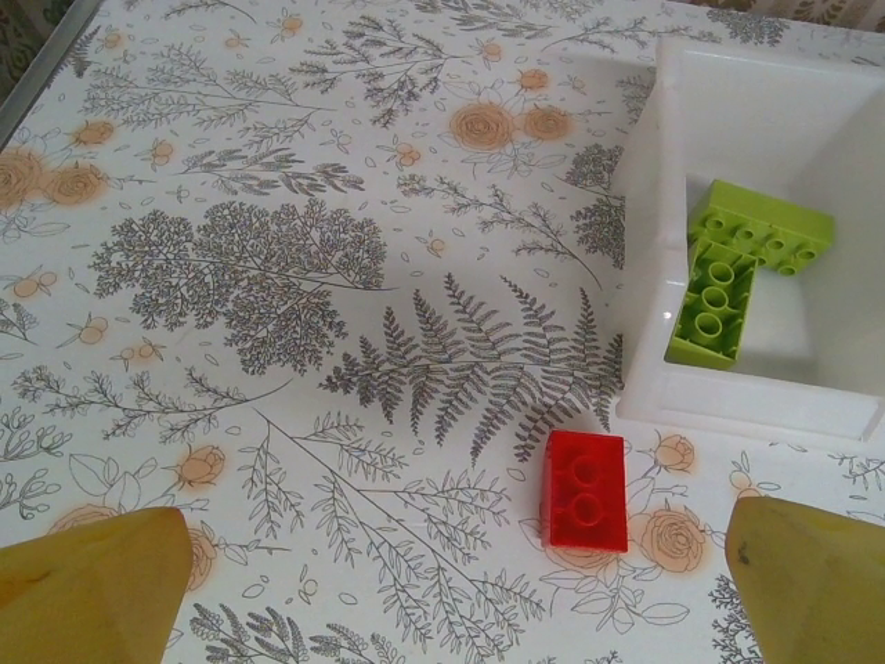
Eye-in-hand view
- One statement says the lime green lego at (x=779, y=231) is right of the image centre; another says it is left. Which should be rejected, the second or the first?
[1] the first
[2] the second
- 2
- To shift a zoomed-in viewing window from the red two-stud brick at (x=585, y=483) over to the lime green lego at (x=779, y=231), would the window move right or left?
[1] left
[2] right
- 2
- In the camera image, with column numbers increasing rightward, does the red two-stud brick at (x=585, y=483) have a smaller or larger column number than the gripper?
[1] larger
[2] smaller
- 1
